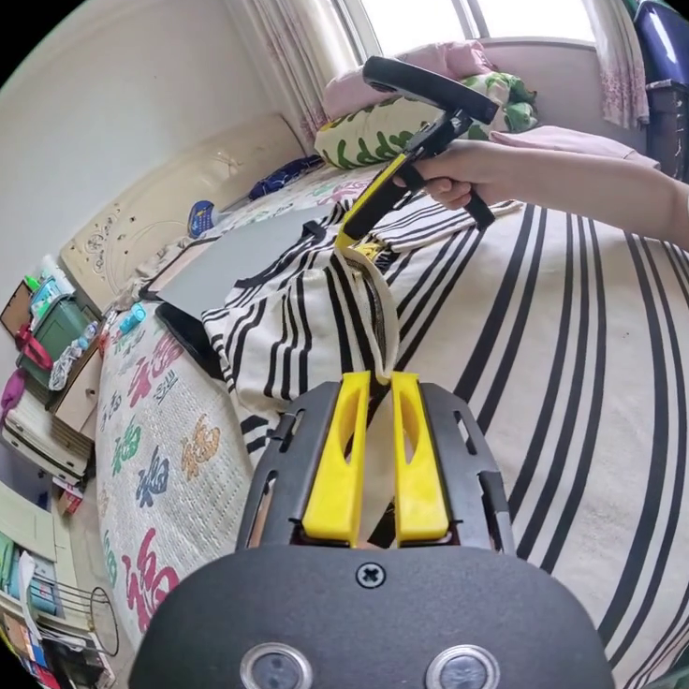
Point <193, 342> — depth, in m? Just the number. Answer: 0.598
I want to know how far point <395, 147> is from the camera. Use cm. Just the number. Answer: 131.2
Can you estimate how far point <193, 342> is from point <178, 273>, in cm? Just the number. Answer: 113.2
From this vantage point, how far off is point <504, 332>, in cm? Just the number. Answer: 27.0
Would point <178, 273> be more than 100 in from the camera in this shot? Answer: No
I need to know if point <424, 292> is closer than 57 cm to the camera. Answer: Yes
